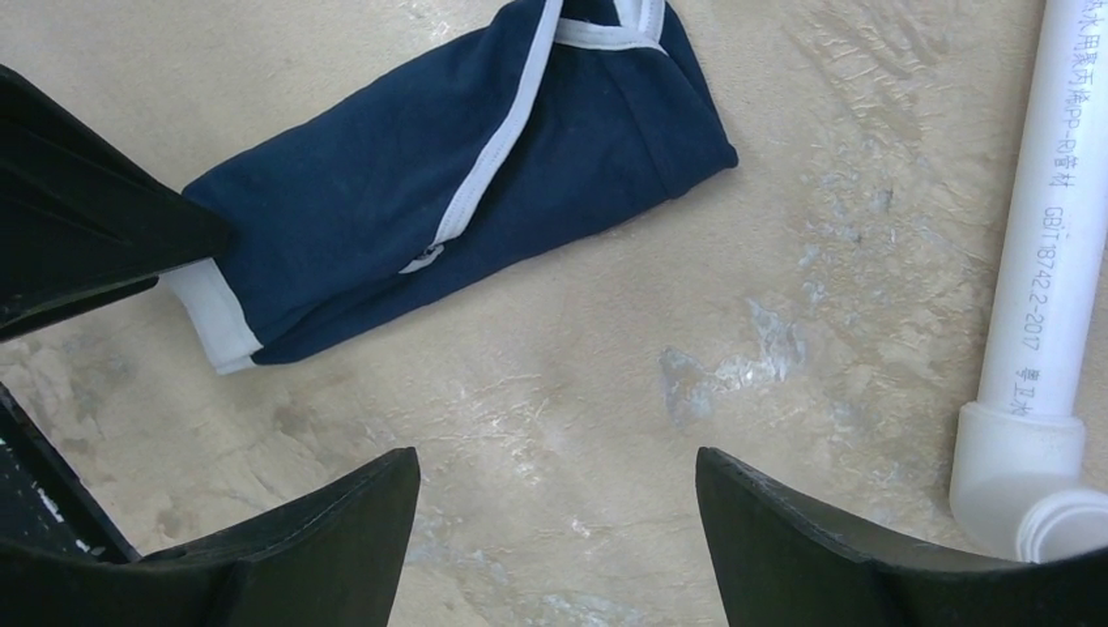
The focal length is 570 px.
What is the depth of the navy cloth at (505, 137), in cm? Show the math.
Physical size ≈ 19.5 cm
Opposite edges: (216, 261), (693, 58)
Apparent size = √((693 - 216)² + (261 - 58)²) = 518 px
Distance = focal length × physical size / apparent size = 570 × 19.5 / 518 = 21.5 cm
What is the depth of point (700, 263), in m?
0.22
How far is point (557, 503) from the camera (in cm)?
23.4
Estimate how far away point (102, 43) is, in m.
0.24
